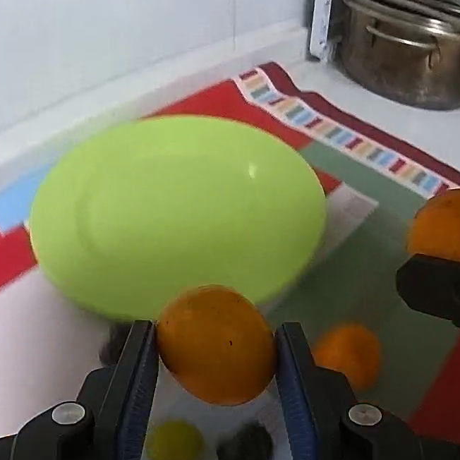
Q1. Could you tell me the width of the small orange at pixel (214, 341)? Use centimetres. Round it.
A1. 3 centimetres

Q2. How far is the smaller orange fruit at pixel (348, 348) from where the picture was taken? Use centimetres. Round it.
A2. 21 centimetres

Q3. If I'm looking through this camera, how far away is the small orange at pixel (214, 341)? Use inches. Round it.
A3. 4 inches

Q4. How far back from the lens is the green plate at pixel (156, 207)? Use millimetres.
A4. 325 millimetres

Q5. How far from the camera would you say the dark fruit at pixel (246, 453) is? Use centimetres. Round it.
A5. 18 centimetres

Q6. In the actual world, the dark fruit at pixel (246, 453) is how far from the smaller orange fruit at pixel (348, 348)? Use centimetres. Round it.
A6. 7 centimetres

